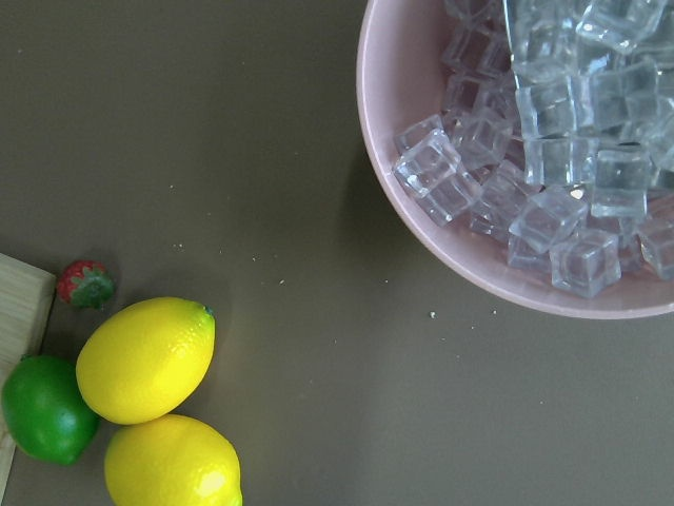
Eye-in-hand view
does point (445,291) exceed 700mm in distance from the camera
Nope
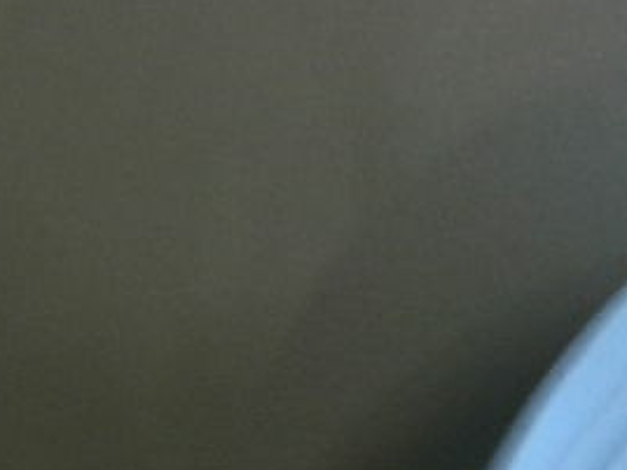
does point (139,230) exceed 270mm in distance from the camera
Nope
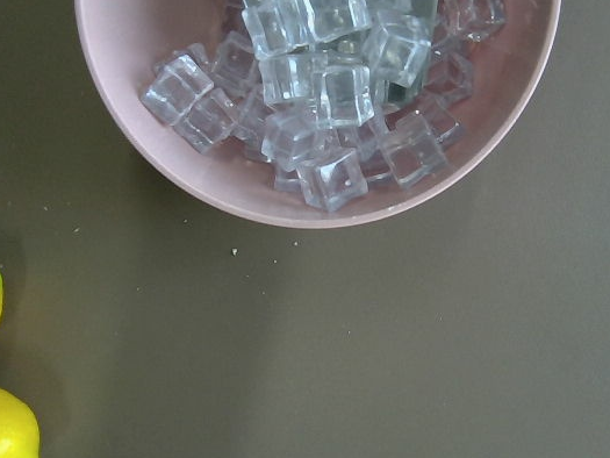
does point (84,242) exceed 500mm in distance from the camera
Nope
